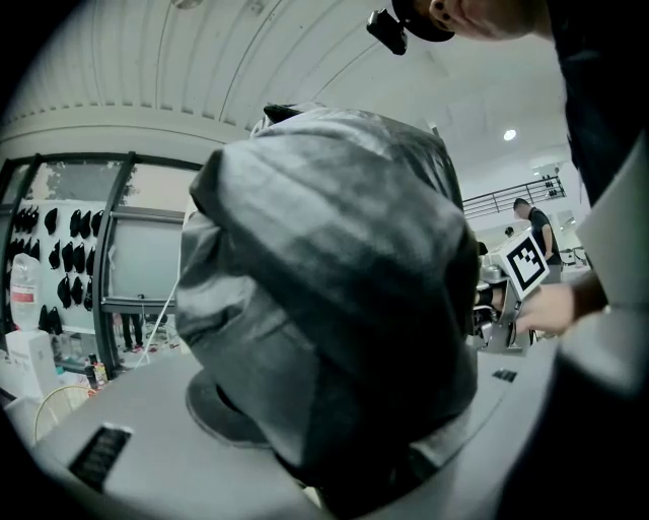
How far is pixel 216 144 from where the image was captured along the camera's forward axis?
3.936 feet

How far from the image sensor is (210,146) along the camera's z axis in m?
1.17
